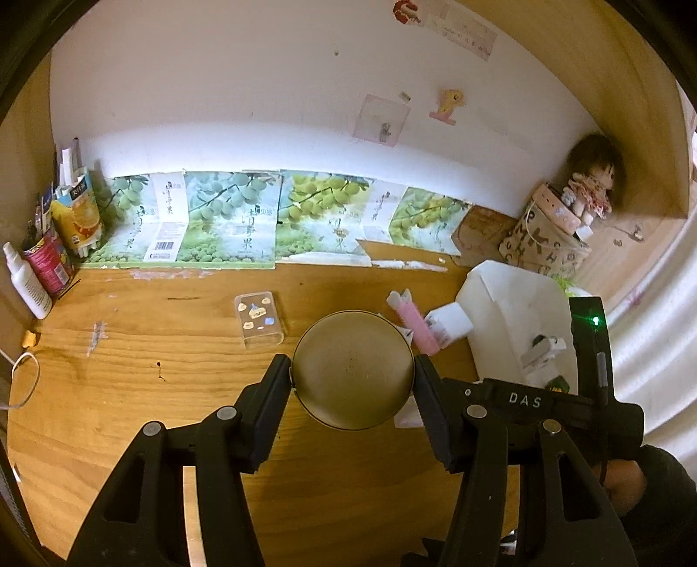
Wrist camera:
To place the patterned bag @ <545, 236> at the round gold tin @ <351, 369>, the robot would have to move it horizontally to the left in the image.
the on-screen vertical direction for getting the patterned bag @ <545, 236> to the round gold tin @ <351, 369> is down
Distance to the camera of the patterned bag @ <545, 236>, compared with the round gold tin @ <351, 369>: farther.
